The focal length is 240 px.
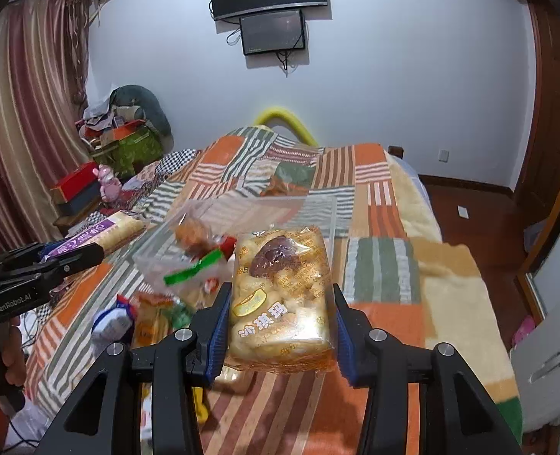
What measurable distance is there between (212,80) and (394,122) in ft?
4.17

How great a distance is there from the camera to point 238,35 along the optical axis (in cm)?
114.7

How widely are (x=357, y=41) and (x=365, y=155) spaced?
1.03m

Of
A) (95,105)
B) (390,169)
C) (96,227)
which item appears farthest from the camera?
(95,105)

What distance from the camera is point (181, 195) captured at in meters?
0.67

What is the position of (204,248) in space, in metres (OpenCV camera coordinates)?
(-0.100, 0.028, 0.305)

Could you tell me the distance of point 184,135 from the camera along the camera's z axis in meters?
1.65

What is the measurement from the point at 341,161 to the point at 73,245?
0.69m

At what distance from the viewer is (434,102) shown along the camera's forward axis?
118.5 cm

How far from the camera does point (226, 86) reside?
1.39m

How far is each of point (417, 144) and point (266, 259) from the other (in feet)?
5.72

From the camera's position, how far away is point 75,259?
0.407ft

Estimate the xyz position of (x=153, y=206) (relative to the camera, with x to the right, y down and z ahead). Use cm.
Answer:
(-37.9, -6.4, 63.6)

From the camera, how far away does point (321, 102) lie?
1.38 m

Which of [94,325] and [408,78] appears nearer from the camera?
[94,325]

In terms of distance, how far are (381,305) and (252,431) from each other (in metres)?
0.19

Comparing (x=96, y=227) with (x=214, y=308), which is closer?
(x=214, y=308)

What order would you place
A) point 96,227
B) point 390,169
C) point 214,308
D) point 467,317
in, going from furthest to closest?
point 390,169 → point 467,317 → point 96,227 → point 214,308

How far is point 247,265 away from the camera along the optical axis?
11.1cm

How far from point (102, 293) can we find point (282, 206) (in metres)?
0.34

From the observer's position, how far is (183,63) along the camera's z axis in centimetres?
128.8

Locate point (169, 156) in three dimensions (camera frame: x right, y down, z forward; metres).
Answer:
(-0.567, -0.367, 1.092)

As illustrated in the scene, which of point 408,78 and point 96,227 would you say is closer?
point 96,227
